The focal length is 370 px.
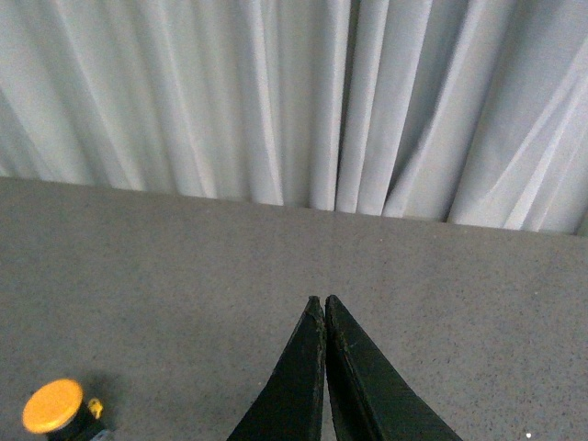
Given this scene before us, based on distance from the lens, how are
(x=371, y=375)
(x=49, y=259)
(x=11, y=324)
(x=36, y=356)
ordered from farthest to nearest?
(x=49, y=259)
(x=11, y=324)
(x=36, y=356)
(x=371, y=375)

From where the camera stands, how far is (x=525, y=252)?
0.497 m

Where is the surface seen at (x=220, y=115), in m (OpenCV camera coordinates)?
(-0.114, -0.168, 0.561)

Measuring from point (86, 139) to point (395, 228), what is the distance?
545 millimetres

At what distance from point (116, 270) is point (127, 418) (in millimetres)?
214

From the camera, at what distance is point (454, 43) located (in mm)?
402

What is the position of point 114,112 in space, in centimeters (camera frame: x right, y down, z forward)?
(-28.8, -18.0, 58.1)

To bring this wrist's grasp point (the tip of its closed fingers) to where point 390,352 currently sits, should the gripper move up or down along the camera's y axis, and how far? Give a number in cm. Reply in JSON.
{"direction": "down", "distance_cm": 10.6}

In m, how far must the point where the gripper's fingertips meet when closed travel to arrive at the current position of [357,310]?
0.329

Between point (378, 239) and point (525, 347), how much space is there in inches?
8.67

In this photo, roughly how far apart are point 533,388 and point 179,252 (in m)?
0.434

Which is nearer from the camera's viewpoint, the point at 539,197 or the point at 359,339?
the point at 359,339

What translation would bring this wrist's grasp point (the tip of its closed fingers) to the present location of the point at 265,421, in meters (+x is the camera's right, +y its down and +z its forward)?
(-0.013, 0.009, -0.041)

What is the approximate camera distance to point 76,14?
0.492 metres

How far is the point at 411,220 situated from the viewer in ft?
1.848

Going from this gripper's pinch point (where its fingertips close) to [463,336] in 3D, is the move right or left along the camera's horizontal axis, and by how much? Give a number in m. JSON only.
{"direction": "right", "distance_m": 0.170}

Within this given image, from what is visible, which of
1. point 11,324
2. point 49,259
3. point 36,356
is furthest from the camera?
point 49,259

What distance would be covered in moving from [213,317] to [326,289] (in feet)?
0.446

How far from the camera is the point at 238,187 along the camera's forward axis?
0.636 m

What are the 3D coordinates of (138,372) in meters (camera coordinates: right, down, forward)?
(-0.152, 0.144, 0.353)

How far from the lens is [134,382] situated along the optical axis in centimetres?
34.4

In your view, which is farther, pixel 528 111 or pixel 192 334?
pixel 528 111

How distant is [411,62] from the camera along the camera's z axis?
0.415m

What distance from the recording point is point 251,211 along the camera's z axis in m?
0.593

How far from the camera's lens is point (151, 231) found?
55.3 centimetres

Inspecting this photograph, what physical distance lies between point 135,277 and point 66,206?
0.830 feet

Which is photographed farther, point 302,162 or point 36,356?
point 302,162
